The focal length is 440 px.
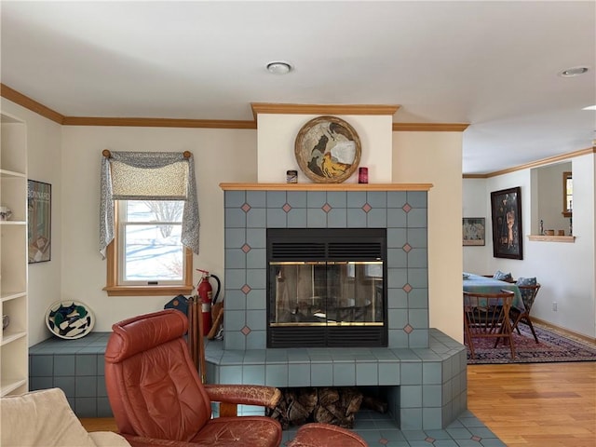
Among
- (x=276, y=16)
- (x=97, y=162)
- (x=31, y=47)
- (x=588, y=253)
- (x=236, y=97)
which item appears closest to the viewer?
(x=276, y=16)

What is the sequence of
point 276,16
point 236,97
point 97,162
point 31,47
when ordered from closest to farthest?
point 276,16 → point 31,47 → point 236,97 → point 97,162

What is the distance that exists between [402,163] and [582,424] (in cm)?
260

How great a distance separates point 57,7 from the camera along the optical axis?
2.04 metres

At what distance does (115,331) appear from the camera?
7.34 feet

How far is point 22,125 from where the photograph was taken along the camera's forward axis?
2.76 m

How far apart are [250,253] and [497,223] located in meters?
6.15

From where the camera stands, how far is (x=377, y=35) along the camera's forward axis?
2334 millimetres

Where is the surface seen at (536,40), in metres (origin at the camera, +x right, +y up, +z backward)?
(1.31, 1.00, -2.41)

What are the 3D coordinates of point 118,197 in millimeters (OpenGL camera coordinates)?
(-1645, 235, -4035)

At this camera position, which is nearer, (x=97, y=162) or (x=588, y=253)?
(x=97, y=162)

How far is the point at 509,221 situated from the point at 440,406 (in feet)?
17.5

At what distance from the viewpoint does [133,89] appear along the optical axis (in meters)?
3.24

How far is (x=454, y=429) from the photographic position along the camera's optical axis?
10.9ft

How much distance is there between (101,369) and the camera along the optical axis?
3475 millimetres

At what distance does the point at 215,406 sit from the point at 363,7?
117 inches

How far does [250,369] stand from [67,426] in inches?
66.6

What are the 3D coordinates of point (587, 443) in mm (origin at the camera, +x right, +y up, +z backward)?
(2039, -1553, -3102)

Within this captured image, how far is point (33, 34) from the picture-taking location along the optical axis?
2.32 meters

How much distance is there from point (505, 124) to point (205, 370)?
3581mm

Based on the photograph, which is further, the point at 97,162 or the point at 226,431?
the point at 97,162

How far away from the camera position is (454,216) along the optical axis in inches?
169
